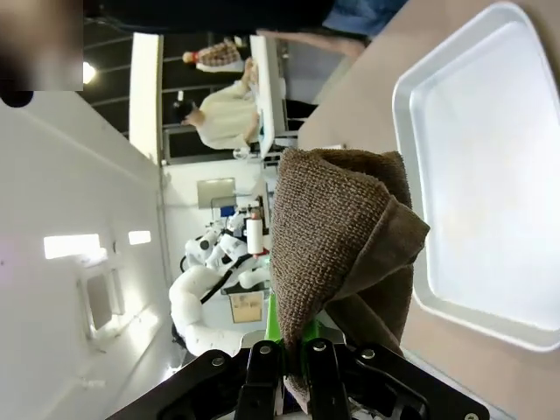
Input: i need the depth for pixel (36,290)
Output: approx. 173.0 centimetres
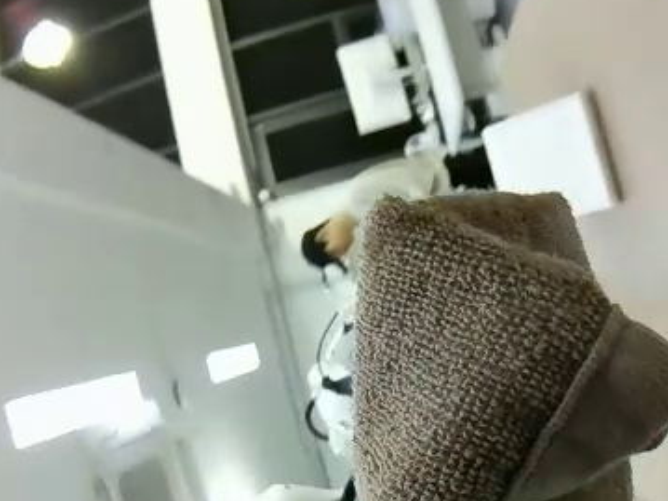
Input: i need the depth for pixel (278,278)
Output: approx. 610.4 centimetres
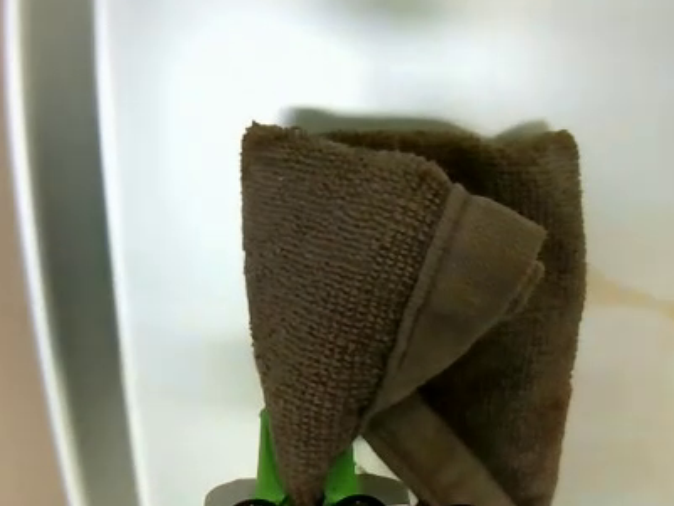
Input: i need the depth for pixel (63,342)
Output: approx. 16.8 centimetres
